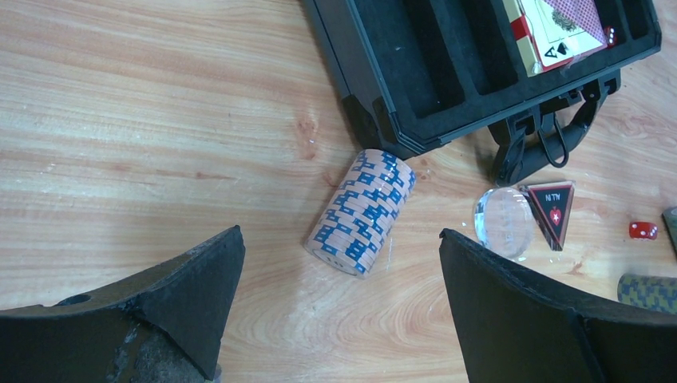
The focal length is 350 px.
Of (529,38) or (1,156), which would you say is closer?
(1,156)

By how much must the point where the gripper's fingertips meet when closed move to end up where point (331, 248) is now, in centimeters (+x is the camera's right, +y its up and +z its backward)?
(-0.5, -1.1, -3.1)

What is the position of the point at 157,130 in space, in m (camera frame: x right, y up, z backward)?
(-0.099, 0.034, -0.182)

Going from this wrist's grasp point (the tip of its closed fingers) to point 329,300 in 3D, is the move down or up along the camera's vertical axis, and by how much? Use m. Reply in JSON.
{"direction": "down", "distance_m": 0.048}

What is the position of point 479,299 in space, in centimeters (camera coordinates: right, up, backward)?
(4.2, -3.3, -10.7)

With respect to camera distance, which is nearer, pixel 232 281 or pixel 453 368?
pixel 232 281

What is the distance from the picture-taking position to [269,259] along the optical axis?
0.201 m

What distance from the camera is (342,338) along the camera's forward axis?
21.5 cm

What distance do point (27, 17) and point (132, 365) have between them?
185 mm

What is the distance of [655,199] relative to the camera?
1.293ft

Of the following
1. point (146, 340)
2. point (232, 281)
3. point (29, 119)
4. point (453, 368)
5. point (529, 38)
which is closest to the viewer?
point (146, 340)

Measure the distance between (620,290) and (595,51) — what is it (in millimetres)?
237

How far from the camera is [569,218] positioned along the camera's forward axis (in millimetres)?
324

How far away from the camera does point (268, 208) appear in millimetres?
203

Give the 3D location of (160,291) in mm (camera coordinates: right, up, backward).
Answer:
(-44, -23, -81)

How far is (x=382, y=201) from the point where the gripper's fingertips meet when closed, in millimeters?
50

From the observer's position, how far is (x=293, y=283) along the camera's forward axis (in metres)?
0.205

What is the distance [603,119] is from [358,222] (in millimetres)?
337

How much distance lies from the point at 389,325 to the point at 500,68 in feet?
0.633

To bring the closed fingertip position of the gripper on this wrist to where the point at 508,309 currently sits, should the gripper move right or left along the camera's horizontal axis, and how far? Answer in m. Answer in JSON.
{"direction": "right", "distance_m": 0.044}

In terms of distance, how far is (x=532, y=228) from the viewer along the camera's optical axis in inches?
11.43

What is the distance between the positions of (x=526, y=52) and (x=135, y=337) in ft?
0.858

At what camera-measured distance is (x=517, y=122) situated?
0.235 meters

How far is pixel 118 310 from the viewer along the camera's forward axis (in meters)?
0.066

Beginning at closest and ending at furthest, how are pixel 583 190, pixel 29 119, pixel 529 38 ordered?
pixel 29 119 < pixel 529 38 < pixel 583 190

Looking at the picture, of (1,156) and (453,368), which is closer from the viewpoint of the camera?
(1,156)

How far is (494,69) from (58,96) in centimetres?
26.0
